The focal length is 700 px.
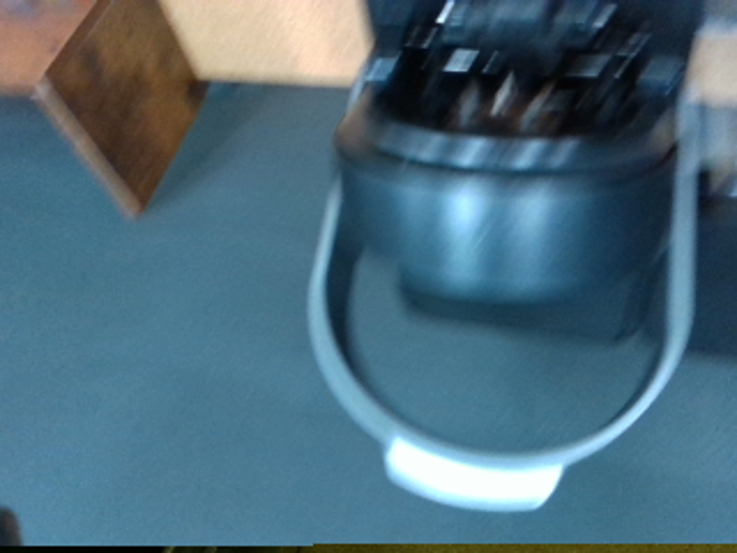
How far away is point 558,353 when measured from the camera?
1.557 feet

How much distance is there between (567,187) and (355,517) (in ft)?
1.042

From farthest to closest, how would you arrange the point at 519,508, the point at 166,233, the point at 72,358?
the point at 166,233 → the point at 72,358 → the point at 519,508

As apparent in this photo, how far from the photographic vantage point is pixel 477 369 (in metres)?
0.478

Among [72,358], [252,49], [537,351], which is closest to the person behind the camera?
[537,351]

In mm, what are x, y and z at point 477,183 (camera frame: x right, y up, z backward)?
(25, 23, -177)

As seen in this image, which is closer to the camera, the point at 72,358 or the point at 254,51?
the point at 72,358

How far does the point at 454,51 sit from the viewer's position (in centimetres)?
26.4

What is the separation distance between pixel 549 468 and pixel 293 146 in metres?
0.473

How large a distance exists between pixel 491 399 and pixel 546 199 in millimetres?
305

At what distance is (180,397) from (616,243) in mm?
386

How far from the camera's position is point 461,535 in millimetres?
416

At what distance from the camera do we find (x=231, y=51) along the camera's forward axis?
2.214 ft

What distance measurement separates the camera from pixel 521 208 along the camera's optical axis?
0.580 ft

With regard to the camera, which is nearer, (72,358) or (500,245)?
(500,245)

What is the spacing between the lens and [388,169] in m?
0.190

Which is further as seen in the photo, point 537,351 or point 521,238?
point 537,351

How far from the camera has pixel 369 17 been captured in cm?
26.9

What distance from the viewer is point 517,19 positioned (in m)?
0.251

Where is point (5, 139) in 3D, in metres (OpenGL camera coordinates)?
(-0.373, 0.135, -0.706)

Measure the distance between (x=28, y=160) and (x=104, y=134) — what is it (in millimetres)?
144

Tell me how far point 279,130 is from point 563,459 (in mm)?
500

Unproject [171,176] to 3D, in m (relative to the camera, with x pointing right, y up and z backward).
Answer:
(-0.192, 0.091, -0.651)
